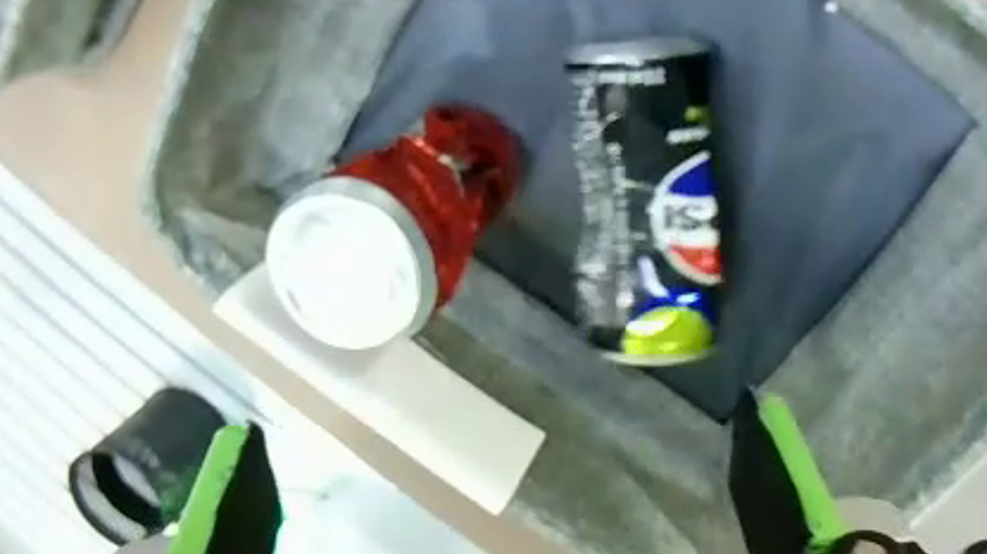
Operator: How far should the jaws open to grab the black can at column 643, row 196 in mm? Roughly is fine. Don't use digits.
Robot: forty-seven millimetres
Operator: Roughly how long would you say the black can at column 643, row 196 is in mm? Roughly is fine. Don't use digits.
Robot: one hundred fourteen millimetres
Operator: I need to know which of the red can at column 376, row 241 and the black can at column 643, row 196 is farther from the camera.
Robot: the black can
